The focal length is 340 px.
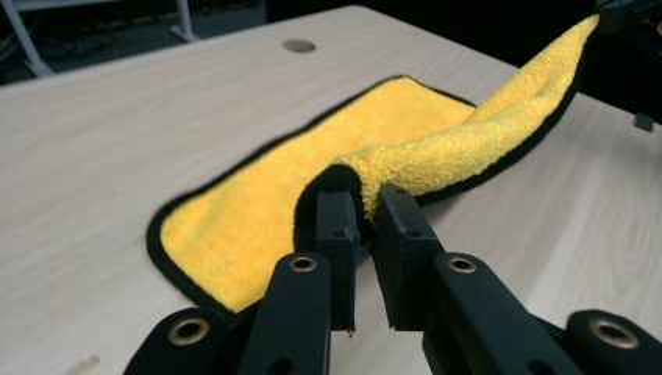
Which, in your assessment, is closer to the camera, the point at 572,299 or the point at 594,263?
the point at 572,299

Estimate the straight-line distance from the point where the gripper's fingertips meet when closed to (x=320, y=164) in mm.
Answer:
196

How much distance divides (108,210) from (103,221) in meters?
0.01

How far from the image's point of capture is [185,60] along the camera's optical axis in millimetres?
425

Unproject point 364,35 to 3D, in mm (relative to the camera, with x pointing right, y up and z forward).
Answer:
(59, 254, 565)

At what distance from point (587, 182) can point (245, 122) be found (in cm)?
35.7

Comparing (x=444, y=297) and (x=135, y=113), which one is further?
(x=135, y=113)

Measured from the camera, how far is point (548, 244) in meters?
0.28

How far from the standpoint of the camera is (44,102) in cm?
32.9

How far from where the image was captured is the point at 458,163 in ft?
0.48

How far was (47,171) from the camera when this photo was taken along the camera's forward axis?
0.27 metres

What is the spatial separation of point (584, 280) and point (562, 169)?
146 mm

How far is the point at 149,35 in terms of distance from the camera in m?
1.98

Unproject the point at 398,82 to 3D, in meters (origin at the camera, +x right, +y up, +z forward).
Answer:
(0.089, 0.135, 0.435)

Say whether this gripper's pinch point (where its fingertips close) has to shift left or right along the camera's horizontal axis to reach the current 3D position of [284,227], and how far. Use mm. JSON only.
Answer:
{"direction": "left", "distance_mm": 44}

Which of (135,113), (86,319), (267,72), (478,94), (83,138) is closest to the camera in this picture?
(86,319)

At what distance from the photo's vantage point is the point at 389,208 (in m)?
0.09

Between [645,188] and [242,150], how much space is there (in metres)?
0.41

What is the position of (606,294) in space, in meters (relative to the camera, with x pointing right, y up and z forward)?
(0.204, -0.079, 0.247)

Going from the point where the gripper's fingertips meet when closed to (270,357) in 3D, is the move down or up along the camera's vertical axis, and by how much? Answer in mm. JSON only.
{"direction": "down", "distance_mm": 17}

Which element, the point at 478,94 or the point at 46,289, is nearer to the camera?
the point at 46,289

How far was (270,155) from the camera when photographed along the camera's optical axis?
30.3 centimetres

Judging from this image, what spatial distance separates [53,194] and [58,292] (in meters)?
0.09

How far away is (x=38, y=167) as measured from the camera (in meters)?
0.27

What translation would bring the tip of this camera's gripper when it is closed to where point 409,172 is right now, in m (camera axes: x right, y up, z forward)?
(0.021, 0.012, 0.020)

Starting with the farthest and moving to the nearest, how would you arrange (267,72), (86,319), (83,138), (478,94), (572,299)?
(478,94) > (267,72) > (83,138) > (572,299) > (86,319)

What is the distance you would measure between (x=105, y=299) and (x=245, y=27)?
7.705 feet
